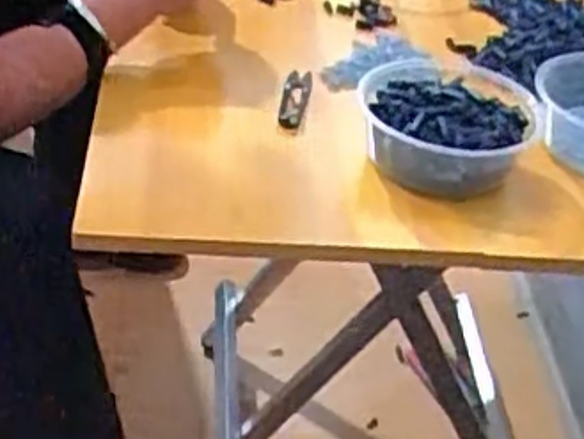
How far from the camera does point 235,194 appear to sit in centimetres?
90.5

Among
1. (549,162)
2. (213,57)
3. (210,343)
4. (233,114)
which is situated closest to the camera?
(549,162)

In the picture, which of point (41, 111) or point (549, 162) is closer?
point (549, 162)

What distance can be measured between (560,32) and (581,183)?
0.244 metres

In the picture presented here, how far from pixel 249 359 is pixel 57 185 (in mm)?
539

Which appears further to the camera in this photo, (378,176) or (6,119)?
(6,119)

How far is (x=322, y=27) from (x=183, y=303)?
1.529ft

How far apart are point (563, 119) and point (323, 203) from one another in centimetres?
21.2

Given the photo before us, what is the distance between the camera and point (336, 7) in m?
1.098

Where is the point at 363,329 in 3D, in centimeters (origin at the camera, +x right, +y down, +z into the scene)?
(7.7, 12.0, 110.2)

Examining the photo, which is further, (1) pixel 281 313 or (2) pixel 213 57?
(1) pixel 281 313

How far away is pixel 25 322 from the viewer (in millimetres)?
1037

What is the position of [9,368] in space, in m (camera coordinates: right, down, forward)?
(-0.300, 0.158, 1.055)

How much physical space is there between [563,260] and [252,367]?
2.325 ft

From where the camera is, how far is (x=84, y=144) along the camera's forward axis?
95.2 cm

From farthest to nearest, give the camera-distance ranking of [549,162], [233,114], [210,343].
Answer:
1. [210,343]
2. [233,114]
3. [549,162]

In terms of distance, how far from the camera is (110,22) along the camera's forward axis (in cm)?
108.3

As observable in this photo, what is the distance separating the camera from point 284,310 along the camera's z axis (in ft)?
4.598

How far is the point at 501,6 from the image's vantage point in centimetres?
111.0

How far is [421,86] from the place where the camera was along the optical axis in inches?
33.57

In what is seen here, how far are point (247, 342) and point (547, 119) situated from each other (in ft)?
2.273

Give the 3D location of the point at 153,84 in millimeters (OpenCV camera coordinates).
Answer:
(-134, -131, 977)

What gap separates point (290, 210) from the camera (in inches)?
35.15
